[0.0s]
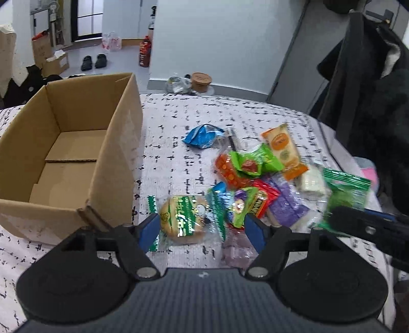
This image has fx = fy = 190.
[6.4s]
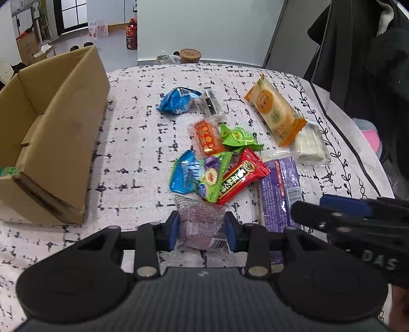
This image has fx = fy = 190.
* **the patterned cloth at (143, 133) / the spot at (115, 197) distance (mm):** 90
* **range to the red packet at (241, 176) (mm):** 180
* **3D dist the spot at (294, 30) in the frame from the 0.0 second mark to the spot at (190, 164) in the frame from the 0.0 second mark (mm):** 1339
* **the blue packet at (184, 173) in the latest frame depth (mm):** 185
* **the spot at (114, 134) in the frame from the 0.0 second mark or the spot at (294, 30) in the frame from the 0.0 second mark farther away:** spot at (294, 30) in the frame from the 0.0 second mark
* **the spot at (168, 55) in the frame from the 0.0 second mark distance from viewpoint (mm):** 1078
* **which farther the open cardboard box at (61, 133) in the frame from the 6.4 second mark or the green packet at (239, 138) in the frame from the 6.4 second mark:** green packet
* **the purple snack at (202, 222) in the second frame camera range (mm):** 136
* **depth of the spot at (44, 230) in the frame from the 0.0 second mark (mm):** 115
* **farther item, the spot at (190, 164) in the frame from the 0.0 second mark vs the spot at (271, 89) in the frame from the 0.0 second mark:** spot at (271, 89) in the frame from the 0.0 second mark
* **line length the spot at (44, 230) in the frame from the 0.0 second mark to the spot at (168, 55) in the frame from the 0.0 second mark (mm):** 1264
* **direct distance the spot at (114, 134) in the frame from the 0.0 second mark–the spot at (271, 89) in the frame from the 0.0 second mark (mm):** 1465
